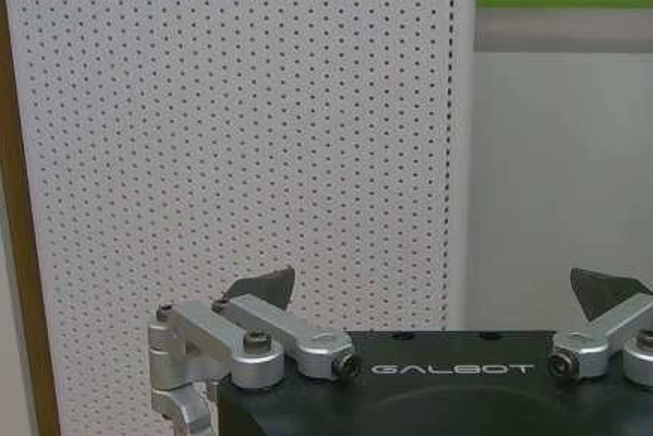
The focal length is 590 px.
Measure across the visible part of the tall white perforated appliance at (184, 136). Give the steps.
Real span: about 53.9 cm
Endpoints: (24, 136), (466, 136)
Span in the image = 466 - 24 = 442 px
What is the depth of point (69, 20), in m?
0.680
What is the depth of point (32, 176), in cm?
73.0
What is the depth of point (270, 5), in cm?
65.7
